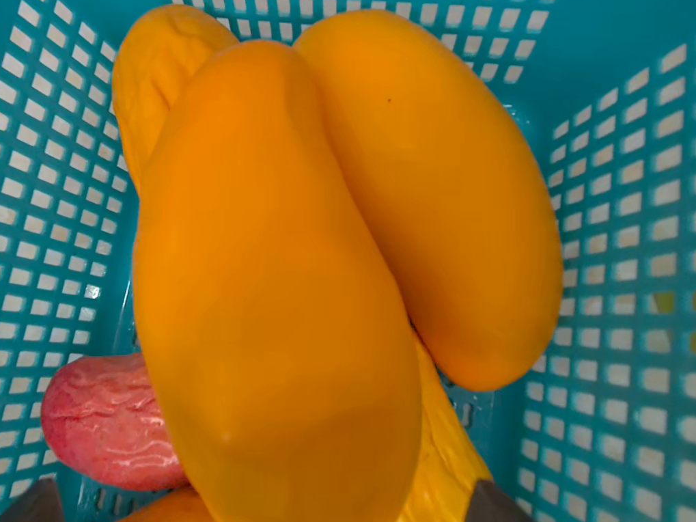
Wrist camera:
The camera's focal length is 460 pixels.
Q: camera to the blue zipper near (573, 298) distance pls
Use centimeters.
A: I don't see any blue zipper in this image.
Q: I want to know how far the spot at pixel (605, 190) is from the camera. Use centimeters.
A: 18.2 centimetres
